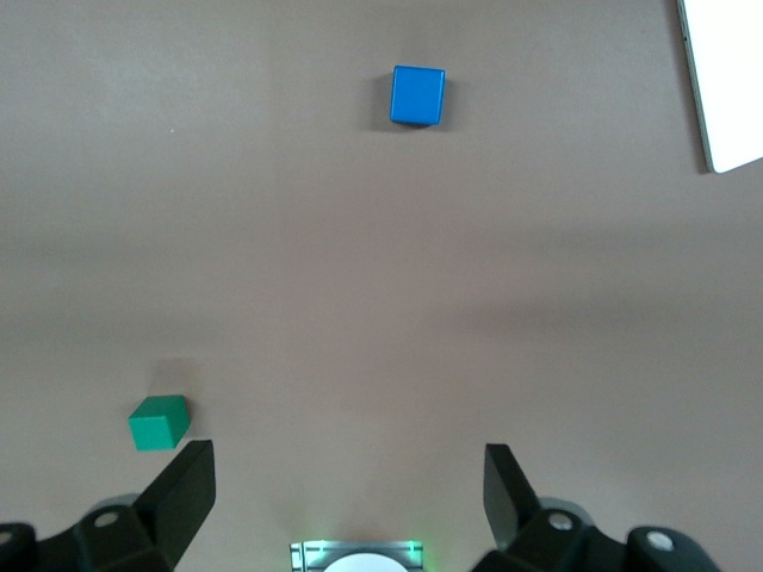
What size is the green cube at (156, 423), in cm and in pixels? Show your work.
True size ~ 7.1 cm
Edges: (129, 423), (188, 423)
Size in the image = 188 - 129 = 59 px
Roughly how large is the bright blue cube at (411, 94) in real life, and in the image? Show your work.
True size ~ 4.8 cm
Edges: (392, 93), (442, 98)
Size in the image = sqrt((442 - 392)**2 + (98 - 93)**2) = 50 px
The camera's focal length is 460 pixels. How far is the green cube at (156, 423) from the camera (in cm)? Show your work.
Depth = focal length * true size / size in the image = 460 * 7.1 / 59 = 55.4 cm
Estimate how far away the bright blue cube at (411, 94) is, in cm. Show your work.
Depth = focal length * true size / size in the image = 460 * 4.8 / 50 = 44.2 cm
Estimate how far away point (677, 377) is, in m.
0.598
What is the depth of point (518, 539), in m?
0.100
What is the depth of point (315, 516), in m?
0.664
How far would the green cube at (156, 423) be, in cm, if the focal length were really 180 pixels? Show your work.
Depth = focal length * true size / size in the image = 180 * 7.1 / 59 = 21.7 cm
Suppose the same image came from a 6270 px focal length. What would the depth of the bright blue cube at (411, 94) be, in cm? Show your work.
Depth = focal length * true size / size in the image = 6270 * 4.8 / 50 = 601.9 cm
